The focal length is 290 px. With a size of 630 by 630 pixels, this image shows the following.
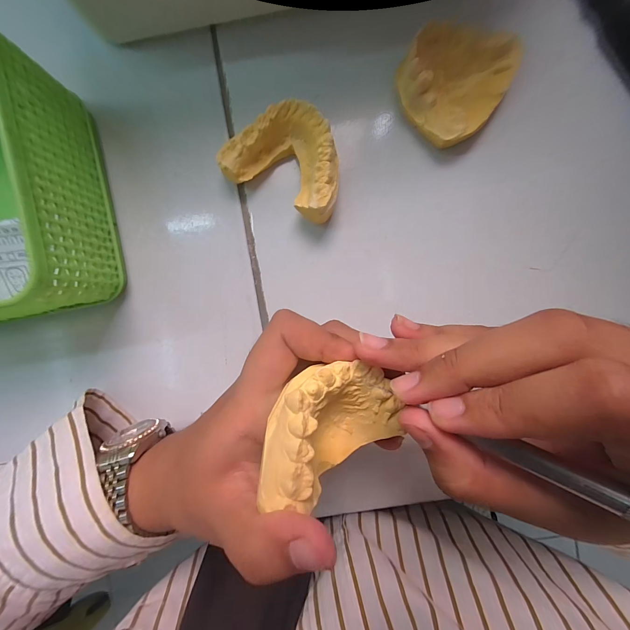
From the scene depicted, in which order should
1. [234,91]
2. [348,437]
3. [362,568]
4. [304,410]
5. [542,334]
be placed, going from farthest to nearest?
[234,91], [362,568], [348,437], [304,410], [542,334]

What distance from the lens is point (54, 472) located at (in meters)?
0.146

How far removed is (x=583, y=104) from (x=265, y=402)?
0.847 ft

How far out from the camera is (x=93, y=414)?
191mm

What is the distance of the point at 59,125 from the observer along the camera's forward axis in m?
0.155

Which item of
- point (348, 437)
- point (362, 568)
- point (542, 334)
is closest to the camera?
point (542, 334)

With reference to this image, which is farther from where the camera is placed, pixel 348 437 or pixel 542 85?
pixel 542 85

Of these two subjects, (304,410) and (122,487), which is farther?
(122,487)

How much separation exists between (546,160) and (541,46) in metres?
0.064

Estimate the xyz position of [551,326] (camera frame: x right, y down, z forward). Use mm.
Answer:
(62, 3, 77)

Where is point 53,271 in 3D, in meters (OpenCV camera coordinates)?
(-0.120, -0.020, 0.135)

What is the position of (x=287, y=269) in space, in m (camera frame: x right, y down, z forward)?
(-0.018, -0.029, 0.190)

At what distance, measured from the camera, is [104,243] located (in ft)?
0.563

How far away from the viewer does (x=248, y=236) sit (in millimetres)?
187

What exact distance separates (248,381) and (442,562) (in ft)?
0.517

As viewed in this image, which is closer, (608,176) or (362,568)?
(362,568)

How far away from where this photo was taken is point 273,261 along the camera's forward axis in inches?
7.47

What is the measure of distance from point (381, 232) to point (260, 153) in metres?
0.088

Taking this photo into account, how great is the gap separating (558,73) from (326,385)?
0.784ft

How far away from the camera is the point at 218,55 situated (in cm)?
18.1

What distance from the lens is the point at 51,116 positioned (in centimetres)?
14.9

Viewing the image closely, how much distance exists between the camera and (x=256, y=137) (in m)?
0.165

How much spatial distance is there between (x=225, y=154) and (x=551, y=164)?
215 millimetres
